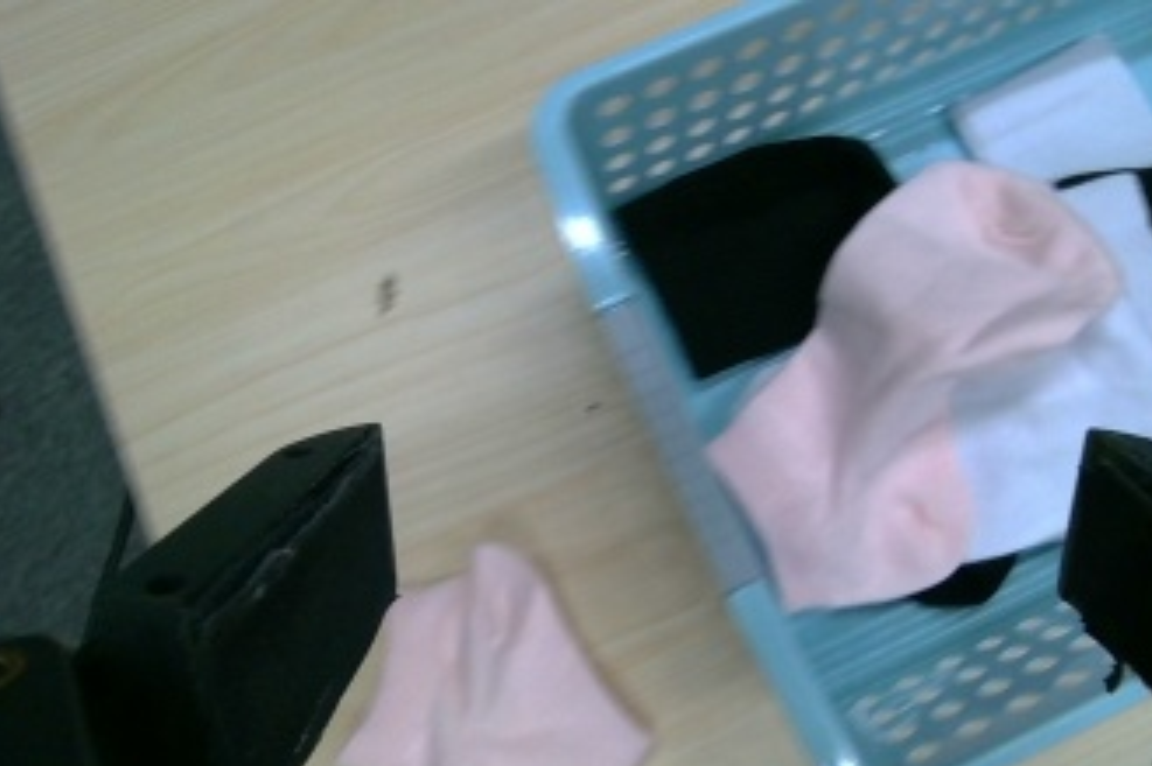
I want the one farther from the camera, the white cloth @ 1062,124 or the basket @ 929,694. white cloth
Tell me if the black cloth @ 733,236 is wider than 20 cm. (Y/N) N.
